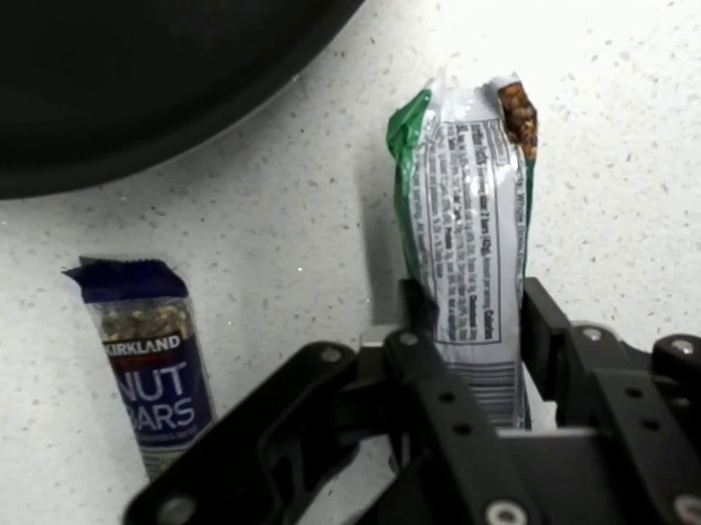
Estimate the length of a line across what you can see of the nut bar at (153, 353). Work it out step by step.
Actual size ≈ 3.3 cm
Edges: (112, 370), (196, 336)
Size in the image = √((196 − 112)² + (370 − 336)²) = 91 px
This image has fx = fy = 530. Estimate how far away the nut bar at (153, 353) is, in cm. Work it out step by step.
Distance from the camera = focal length × actual size / size in the image = 530 × 3.3 / 91 = 19.2 cm
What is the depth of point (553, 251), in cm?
20.9
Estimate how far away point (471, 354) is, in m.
0.157
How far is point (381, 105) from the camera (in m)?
0.196
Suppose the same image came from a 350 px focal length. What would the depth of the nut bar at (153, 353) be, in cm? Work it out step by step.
Distance from the camera = focal length × actual size / size in the image = 350 × 3.3 / 91 = 12.7 cm
